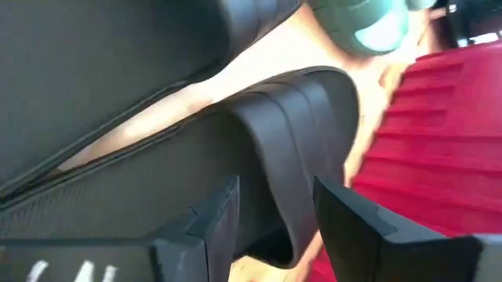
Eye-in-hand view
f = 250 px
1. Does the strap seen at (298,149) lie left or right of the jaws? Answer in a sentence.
Relative to the gripper, the strap seen at (298,149) is on the right.
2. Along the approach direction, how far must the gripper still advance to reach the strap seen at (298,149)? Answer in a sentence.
Projected onto the approach axis, the distance from the fingertips to the strap seen at (298,149) comes to 0.030 metres.
